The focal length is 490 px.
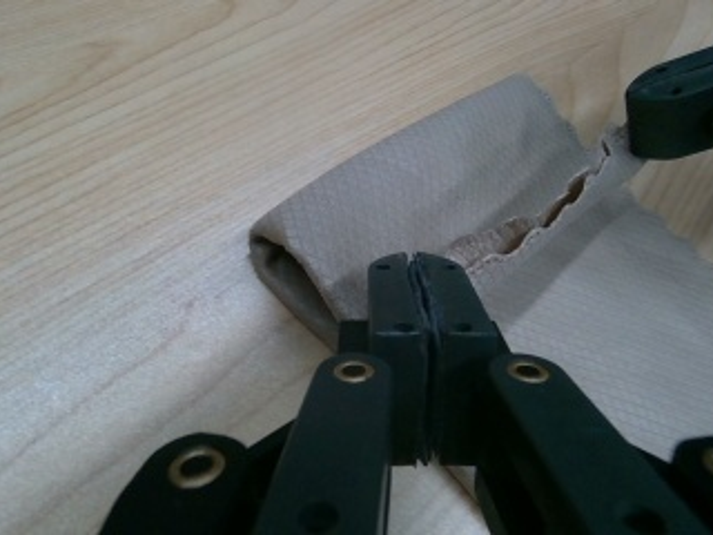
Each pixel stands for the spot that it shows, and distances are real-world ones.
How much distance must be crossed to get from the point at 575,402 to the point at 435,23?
18.3 centimetres

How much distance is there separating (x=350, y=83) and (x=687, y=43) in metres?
0.189

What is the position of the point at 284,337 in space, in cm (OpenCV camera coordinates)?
(-1.8, 1.8, 12.4)

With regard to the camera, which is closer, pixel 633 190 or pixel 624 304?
pixel 624 304

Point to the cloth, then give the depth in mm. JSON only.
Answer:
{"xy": [426, 168], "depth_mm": 130}

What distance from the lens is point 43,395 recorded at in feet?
0.349

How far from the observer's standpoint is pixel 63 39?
15.4 cm

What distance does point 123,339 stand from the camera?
4.54 inches

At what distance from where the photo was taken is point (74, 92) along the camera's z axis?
0.476ft

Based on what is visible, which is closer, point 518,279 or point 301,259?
point 301,259

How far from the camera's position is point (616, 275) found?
0.507 ft

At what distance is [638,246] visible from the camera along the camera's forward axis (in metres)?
0.164

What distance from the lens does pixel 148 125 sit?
14.5 cm

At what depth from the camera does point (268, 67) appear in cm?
16.8

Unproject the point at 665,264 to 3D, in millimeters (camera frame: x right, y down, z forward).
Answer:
(106, -1, 163)

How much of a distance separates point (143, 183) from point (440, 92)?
110 mm

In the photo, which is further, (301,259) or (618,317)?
(618,317)

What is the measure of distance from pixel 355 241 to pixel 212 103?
0.259 ft
